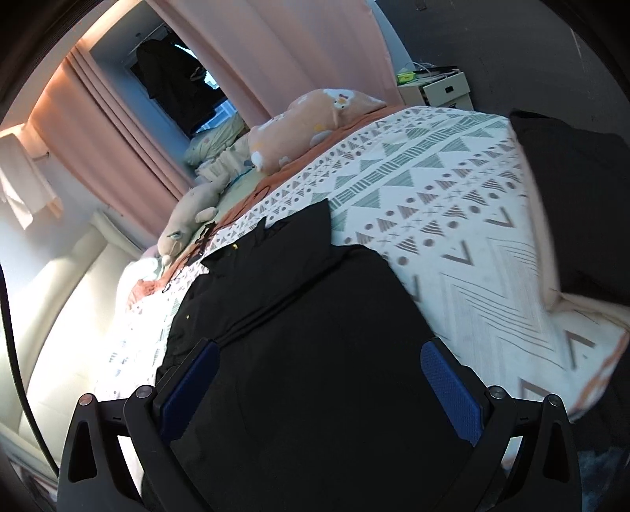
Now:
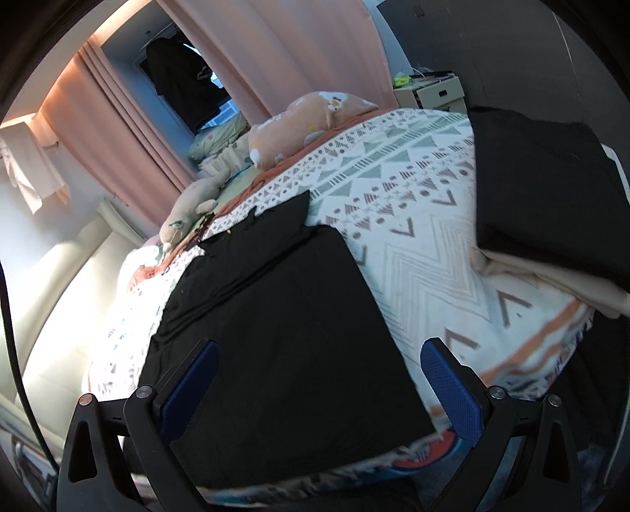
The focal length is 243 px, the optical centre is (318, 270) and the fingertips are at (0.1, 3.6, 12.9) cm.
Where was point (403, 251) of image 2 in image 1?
[463, 283]
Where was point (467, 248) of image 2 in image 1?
[536, 283]
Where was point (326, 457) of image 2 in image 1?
out of view
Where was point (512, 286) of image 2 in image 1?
[578, 324]
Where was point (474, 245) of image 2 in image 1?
[554, 287]
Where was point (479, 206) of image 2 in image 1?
[553, 237]
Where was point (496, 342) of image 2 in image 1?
[567, 389]
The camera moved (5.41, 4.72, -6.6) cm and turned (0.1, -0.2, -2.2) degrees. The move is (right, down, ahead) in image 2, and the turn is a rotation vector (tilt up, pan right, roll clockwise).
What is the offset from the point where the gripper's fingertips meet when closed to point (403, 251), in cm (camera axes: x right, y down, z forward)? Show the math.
In image 1: (463, 283)
Lens distortion: too large to triangulate
Depth ≈ 30.8 cm
Right of the camera ≈ 11.2 cm
Down from the camera ≈ -2.6 cm
From the fingertips = (right, down, depth) - fingertips = (11.2, -2.6, 30.8) - (0.1, 3.6, 12.9) = (11.1, -6.2, 17.9) cm
If I closed now, would that point be between the fingertips? no
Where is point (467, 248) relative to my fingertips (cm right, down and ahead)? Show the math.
In image 1: (536, 283)
Lens distortion: too large to triangulate
Depth ≈ 24.2 cm
Right of the camera ≈ 17.2 cm
Down from the camera ≈ -2.6 cm
From the fingertips = (right, down, depth) - fingertips = (17.2, -2.6, 24.2) - (0.1, 3.6, 12.9) = (17.1, -6.2, 11.3) cm
If I closed now, would that point be between the fingertips? no
